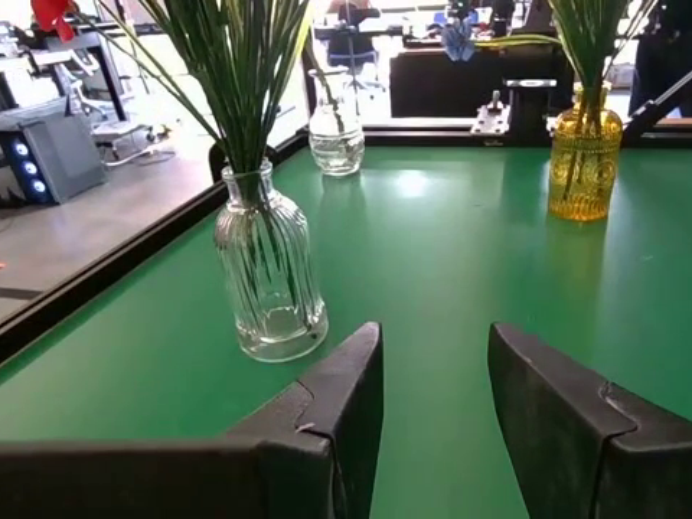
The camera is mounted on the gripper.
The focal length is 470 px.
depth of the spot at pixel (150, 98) 485.0 cm
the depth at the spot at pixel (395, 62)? 179.5 cm
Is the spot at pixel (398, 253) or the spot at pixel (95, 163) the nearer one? the spot at pixel (398, 253)
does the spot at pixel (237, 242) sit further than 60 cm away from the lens no
